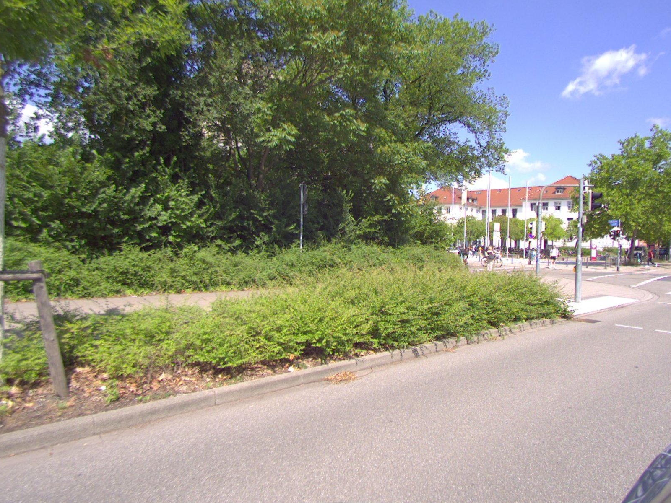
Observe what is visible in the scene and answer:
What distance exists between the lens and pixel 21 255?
331 inches

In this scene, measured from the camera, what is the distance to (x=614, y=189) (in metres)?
36.0

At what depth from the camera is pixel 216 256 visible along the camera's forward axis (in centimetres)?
1175

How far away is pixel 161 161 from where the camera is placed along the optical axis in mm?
12966

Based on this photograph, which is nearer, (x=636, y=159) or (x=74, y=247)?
(x=74, y=247)

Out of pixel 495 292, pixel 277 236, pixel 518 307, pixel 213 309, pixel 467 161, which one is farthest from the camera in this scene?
pixel 467 161

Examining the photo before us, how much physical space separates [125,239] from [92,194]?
124cm

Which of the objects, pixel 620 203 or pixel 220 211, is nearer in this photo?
pixel 220 211

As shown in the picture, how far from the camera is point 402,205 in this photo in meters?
15.8

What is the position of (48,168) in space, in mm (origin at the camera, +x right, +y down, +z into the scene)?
(-6384, -1787, 9327)

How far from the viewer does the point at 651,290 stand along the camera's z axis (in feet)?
54.6

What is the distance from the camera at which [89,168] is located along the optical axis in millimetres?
9135

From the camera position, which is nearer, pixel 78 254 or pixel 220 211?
pixel 78 254

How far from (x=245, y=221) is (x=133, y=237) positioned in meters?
3.48

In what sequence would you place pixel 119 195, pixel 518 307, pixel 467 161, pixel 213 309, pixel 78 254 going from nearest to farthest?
pixel 213 309 → pixel 518 307 → pixel 78 254 → pixel 119 195 → pixel 467 161

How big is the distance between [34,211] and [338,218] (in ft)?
30.0

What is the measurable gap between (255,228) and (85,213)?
16.1 feet

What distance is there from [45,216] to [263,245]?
5.77 metres

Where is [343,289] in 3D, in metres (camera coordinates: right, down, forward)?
(0.12, 0.53, 6.01)

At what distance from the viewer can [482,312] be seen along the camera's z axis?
7048 mm

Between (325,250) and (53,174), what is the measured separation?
7.73m

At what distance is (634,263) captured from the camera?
3908 centimetres

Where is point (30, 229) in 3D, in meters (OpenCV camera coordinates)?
(-6.50, -0.46, 8.94)
